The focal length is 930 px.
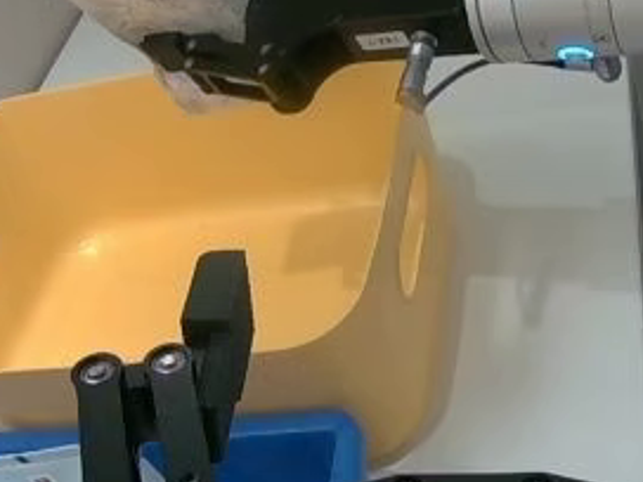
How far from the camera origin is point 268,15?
361mm

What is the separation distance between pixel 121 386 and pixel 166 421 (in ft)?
0.034

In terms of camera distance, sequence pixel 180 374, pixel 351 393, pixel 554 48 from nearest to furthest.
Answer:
pixel 180 374
pixel 554 48
pixel 351 393

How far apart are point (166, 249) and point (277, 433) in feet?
0.789

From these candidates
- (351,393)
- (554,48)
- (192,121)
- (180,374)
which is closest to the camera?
(180,374)

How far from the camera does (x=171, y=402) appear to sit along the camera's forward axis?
6.01 inches

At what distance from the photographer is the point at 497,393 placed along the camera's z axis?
0.474 metres

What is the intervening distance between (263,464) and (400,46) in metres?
0.202

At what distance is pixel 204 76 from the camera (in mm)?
382

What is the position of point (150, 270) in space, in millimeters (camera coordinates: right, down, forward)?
(-109, 18, 619)

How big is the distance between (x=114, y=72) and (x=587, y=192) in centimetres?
47.5

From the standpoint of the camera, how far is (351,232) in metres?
0.590

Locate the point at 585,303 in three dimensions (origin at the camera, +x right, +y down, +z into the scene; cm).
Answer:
(14.2, 3.4, 49.4)

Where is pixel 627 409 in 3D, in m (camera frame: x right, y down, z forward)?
(0.148, 0.082, 0.442)

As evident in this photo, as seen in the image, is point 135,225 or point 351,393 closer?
point 351,393

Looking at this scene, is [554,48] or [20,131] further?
[20,131]

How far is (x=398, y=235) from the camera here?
0.442 meters

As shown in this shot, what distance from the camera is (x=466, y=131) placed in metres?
0.625

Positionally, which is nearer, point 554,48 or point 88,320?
point 554,48

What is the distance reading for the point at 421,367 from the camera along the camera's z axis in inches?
18.14

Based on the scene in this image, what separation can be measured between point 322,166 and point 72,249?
18.5 centimetres

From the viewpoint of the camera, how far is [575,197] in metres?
0.549

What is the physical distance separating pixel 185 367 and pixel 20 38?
2.634ft
